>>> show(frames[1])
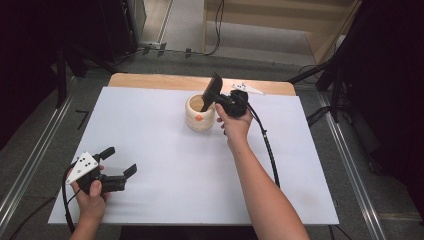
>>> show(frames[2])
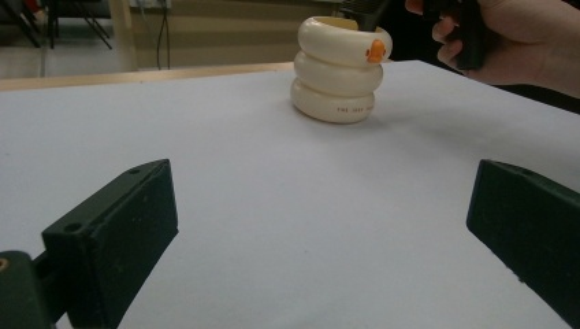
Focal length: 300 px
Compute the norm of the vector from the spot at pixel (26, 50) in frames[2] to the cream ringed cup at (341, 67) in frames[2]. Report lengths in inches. 124.9
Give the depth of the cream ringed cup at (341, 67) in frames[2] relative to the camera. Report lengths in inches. 11.8
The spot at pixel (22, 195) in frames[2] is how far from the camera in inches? 7.3
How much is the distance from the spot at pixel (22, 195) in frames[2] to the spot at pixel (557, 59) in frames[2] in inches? 17.2
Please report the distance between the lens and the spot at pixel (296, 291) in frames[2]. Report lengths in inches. 6.1
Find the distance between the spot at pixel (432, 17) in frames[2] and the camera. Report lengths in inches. 12.6
